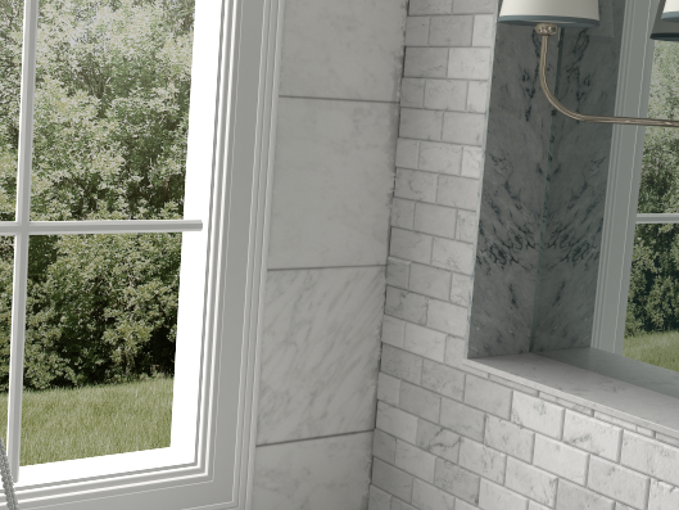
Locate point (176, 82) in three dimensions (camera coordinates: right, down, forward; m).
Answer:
(-1.14, -1.21, 7.90)

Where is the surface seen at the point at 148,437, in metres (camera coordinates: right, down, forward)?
(-1.39, 1.33, 8.23)

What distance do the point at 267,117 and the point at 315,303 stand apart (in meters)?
0.43

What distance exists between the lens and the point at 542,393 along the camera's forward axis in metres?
2.25

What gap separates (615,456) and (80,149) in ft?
19.6

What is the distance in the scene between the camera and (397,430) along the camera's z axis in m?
2.60

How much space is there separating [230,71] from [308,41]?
20 cm

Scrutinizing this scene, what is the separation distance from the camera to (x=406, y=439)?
8.43 ft

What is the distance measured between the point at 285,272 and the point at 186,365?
29cm

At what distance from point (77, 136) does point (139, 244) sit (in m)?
0.91

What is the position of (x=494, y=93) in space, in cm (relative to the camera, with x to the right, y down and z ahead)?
(31, -33, 233)

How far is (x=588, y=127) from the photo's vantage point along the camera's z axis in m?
2.37

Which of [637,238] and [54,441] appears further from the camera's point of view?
[54,441]

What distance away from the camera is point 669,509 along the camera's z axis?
79.9 inches

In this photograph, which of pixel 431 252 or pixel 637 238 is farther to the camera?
pixel 431 252

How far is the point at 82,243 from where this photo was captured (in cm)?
767

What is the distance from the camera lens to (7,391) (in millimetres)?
7508

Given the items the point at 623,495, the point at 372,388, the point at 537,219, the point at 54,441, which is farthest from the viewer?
the point at 54,441

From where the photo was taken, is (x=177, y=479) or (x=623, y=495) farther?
(x=177, y=479)

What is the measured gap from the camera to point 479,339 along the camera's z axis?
2418 millimetres

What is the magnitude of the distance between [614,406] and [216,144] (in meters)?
0.91

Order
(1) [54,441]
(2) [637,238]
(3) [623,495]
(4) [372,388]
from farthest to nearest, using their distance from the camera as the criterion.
(1) [54,441] → (4) [372,388] → (2) [637,238] → (3) [623,495]

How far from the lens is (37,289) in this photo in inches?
296
